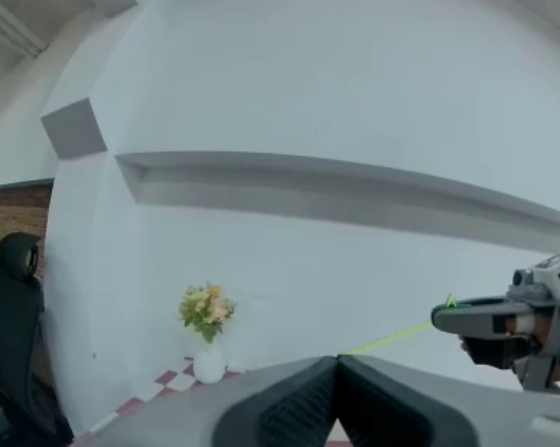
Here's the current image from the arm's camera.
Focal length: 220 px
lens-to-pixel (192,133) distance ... 70.5 centimetres
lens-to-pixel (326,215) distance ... 73.6 centimetres
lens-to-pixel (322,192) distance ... 75.1 centimetres
